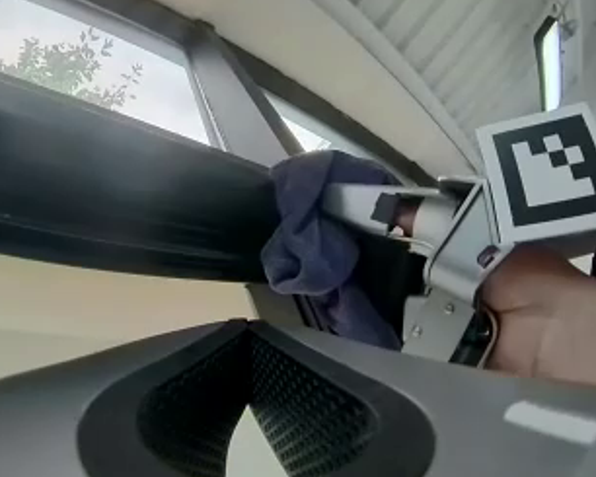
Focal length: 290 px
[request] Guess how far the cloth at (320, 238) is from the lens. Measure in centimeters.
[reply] 21.4 centimeters.
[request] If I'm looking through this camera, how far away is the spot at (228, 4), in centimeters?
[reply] 74.6 centimeters.
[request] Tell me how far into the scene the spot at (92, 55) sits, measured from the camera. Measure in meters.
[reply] 0.668 meters.
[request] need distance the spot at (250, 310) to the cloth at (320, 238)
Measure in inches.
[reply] 4.8 inches.
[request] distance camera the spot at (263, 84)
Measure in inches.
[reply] 38.6 inches.
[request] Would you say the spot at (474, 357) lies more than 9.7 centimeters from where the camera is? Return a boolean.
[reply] True
